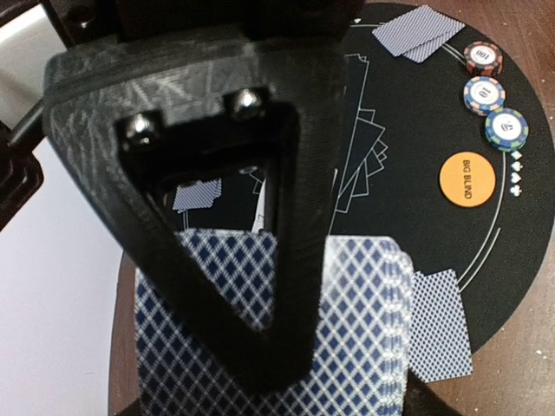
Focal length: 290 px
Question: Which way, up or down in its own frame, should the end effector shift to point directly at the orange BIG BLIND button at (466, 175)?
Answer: up

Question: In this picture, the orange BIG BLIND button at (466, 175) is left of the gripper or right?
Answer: right

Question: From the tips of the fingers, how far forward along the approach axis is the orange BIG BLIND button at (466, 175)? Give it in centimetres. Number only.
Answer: 14.5

